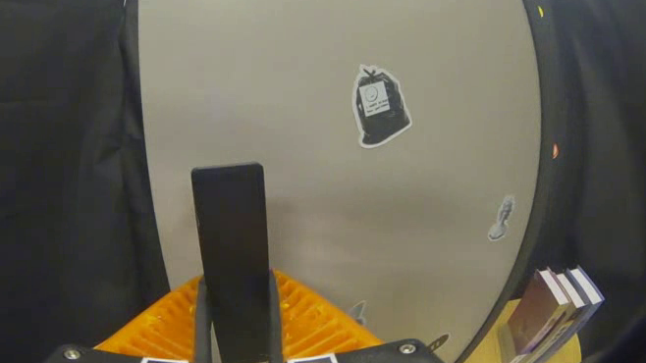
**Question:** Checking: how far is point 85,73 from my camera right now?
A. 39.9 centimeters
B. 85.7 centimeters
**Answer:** B

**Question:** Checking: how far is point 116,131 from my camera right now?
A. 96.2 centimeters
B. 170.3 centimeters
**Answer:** A

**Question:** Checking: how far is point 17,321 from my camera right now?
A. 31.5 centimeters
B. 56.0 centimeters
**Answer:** B

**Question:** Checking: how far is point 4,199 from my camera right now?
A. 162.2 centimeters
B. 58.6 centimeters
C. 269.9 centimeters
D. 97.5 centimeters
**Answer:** B

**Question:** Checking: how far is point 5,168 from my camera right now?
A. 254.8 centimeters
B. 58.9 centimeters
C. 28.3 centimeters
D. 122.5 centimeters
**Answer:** B

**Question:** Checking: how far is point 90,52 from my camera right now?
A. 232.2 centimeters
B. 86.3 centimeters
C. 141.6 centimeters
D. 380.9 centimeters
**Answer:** B

